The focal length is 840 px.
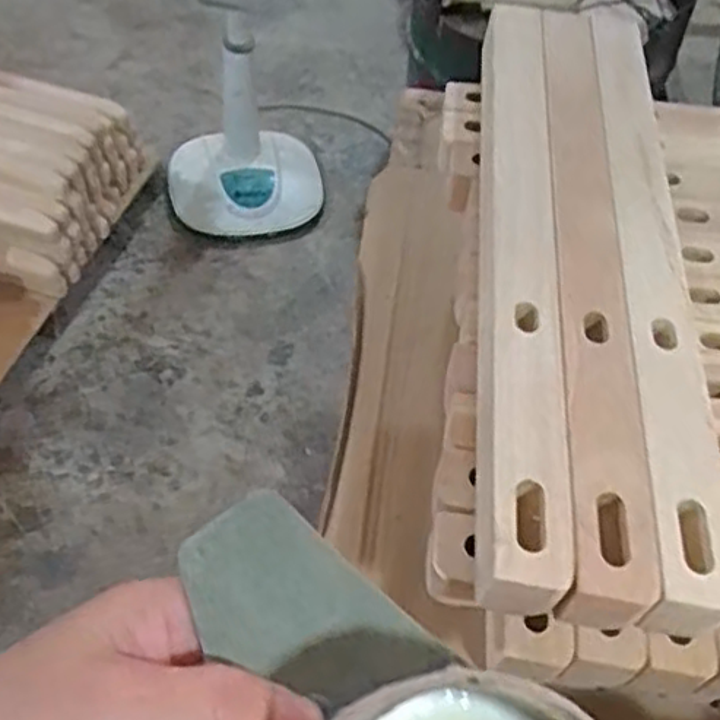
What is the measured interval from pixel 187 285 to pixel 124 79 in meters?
0.729

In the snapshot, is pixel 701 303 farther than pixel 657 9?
No

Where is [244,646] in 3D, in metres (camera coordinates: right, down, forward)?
(-0.032, 0.078, 0.230)

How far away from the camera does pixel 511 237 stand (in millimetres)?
453

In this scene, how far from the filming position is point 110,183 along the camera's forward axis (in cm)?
155.9

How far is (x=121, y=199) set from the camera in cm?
160.7

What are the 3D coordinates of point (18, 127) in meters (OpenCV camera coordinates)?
(-0.612, -0.416, 1.506)

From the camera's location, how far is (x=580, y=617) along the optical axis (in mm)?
347

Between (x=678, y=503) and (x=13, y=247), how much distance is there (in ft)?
4.494

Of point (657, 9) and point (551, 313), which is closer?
point (551, 313)

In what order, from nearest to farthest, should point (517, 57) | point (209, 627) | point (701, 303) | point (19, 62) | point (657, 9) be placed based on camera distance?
point (209, 627), point (701, 303), point (517, 57), point (657, 9), point (19, 62)

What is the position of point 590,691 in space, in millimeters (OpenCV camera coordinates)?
(135, 193, 492)

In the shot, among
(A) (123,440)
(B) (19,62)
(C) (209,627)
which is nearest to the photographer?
(C) (209,627)

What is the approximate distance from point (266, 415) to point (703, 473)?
4.009ft

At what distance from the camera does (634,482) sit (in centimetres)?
36.0

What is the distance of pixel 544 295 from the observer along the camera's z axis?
1.386 ft

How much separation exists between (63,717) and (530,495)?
217 mm

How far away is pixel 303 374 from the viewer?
1586mm

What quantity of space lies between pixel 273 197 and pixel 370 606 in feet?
5.287

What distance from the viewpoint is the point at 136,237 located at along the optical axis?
1.740 m

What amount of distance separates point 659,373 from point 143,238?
148.9cm

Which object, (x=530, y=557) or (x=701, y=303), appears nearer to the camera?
(x=530, y=557)

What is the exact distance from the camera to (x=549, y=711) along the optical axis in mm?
195
